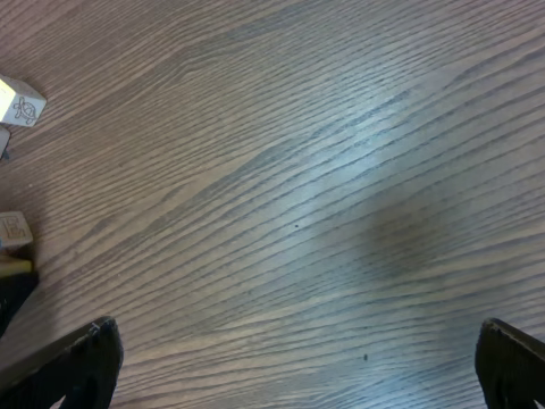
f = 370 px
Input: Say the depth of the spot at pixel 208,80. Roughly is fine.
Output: I'd estimate 0.29 m.
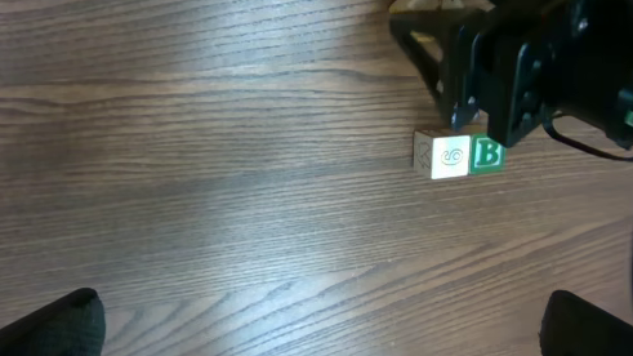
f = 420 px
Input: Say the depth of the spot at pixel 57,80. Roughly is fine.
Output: I'd estimate 0.25 m.
